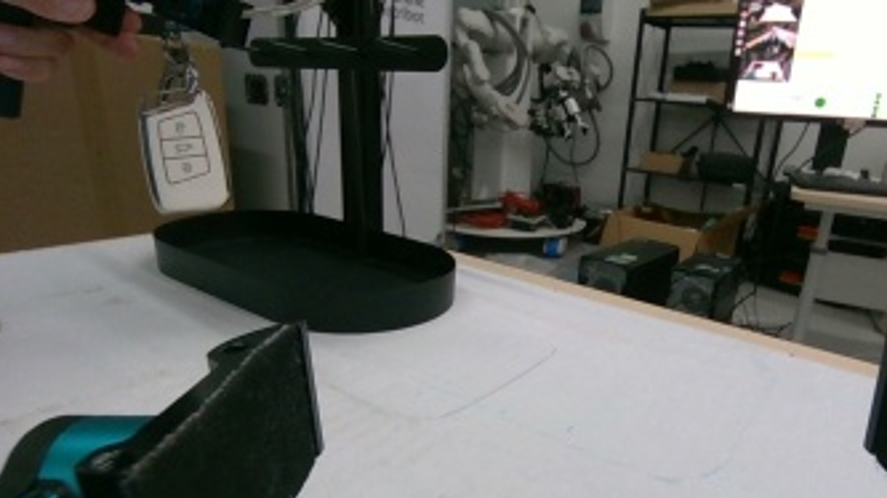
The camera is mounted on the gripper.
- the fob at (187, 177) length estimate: 61 mm
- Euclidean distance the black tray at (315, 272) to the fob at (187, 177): 216 mm
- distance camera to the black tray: 521 mm
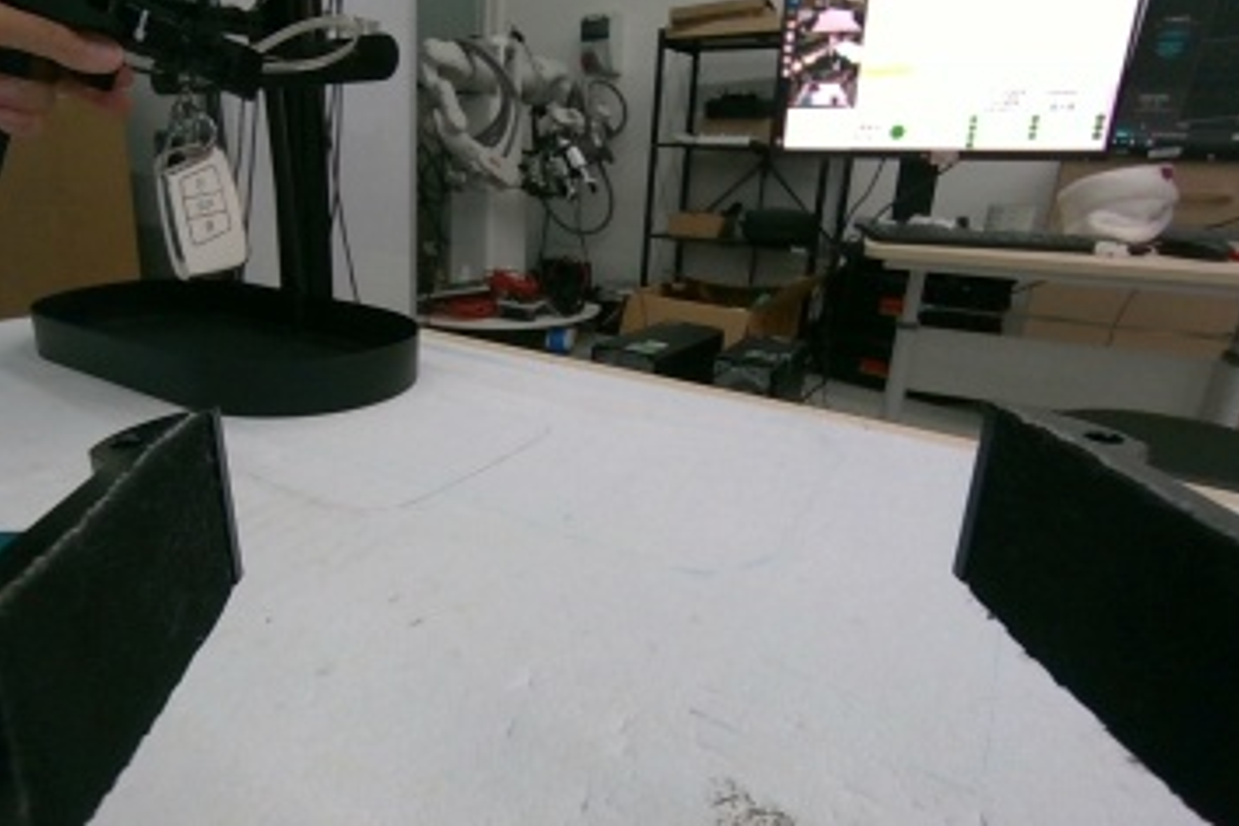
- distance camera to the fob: 379 mm
